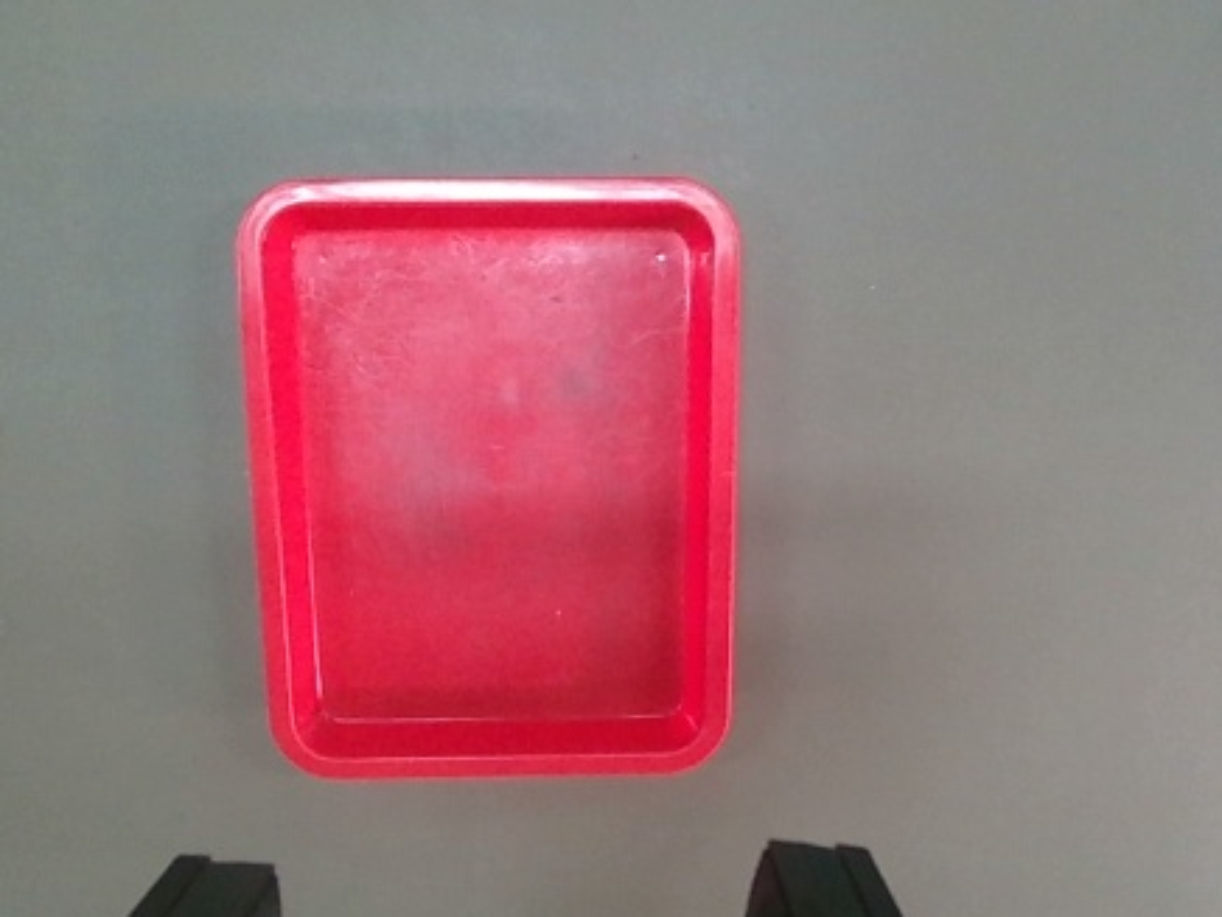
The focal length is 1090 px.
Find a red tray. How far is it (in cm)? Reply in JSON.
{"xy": [276, 556], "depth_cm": 60.1}
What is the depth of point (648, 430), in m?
0.617
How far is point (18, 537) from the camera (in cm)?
62.2
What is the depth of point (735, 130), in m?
0.585
